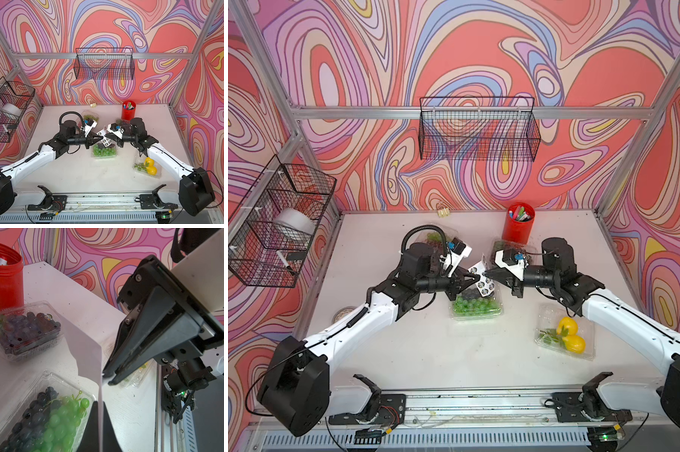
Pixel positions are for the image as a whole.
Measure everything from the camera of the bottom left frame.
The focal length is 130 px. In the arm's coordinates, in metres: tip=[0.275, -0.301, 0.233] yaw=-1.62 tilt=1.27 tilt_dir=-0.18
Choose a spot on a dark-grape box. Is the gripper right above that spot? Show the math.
Dark-grape box: at (22, 332)
Going straight down, the gripper lands at: (59, 441)
Gap right in the image ≈ -0.124 m
Gap up in the image ≈ 0.179 m
Image right, in the arm's axes = (cos(yaw), sin(yaw)) = (cos(-1.62), sin(-1.62)) = (-0.049, -0.999)
Image up, in the arm's axes = (-sin(yaw), cos(yaw)) = (0.999, -0.049)
Move = gap right · image right + gap up · image up = -0.124 · (-0.049, -0.999) + 0.179 · (0.999, -0.049) = (0.185, 0.115) m
New position = tip + move = (0.275, -0.301) + (0.185, 0.115) = (0.460, -0.186) m
Distance to move = √(0.185² + 0.115²) = 0.218 m
Lined up (within 0.02 m)? 0.218 ≥ 0.02, so no
